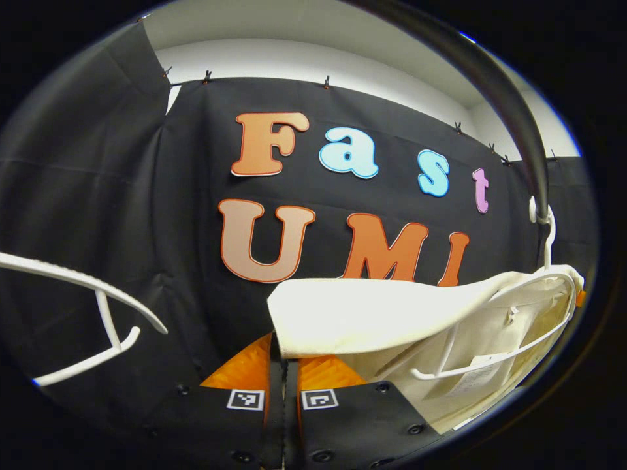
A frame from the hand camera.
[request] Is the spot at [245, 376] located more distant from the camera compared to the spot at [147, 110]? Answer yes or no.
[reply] no
